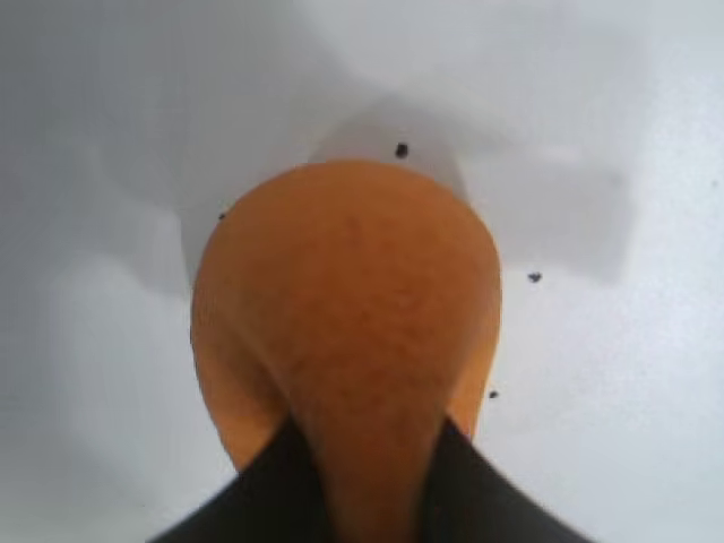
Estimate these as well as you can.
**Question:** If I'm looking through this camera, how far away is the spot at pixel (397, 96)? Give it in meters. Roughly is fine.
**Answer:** 0.14 m

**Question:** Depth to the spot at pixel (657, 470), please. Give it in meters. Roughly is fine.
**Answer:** 0.18 m

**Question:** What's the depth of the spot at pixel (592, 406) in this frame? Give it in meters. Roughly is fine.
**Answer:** 0.17 m

